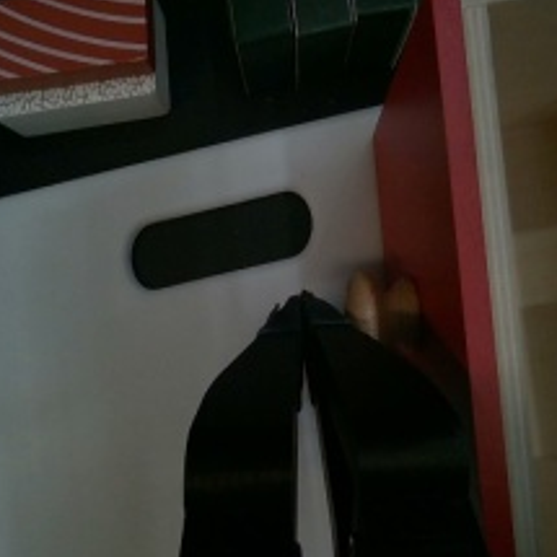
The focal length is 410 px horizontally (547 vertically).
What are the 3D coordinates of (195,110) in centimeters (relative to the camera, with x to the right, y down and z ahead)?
(-3.6, -5.6, 17.7)

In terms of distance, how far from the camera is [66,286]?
176 millimetres

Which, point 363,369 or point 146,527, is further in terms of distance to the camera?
point 146,527

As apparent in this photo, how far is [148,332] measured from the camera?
0.569 feet

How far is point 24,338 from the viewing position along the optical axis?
6.92 inches

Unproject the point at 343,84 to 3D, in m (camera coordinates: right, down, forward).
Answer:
(0.028, -0.063, 0.173)

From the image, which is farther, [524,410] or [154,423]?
[154,423]

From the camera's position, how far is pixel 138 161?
17.7 cm

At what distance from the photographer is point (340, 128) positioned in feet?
0.571

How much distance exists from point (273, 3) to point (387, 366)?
0.335ft

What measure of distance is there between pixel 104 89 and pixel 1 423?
0.116 meters

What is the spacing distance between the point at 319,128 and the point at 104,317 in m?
0.111

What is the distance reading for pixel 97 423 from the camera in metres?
0.173

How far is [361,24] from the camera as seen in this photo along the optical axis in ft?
0.464

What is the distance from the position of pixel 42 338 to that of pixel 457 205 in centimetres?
16.9

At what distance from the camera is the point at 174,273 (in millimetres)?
174

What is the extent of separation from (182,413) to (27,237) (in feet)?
0.298

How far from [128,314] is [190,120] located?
6.9 centimetres

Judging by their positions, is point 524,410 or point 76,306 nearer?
point 524,410

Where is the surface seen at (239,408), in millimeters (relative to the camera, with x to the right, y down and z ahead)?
(-8, 19, 80)

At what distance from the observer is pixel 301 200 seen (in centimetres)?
17.3
